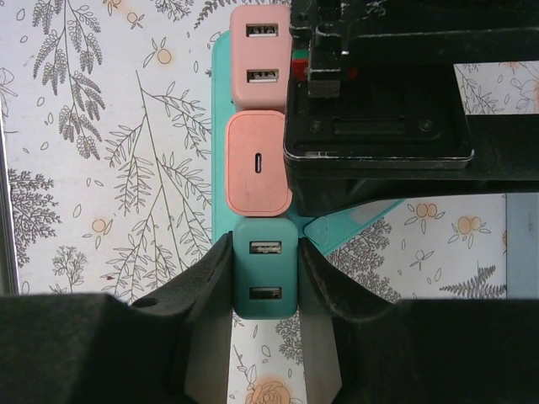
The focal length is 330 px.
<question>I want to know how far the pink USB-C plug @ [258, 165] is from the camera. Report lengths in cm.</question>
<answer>13.2 cm</answer>
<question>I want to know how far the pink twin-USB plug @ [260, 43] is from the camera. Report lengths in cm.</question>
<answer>13.1 cm</answer>
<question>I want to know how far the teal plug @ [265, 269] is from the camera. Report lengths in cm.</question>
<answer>12.6 cm</answer>
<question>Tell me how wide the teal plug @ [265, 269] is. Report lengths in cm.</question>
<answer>1.9 cm</answer>
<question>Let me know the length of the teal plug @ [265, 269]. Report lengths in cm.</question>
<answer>3.8 cm</answer>
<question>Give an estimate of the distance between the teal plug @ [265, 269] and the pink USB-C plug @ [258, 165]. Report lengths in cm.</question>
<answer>4.1 cm</answer>
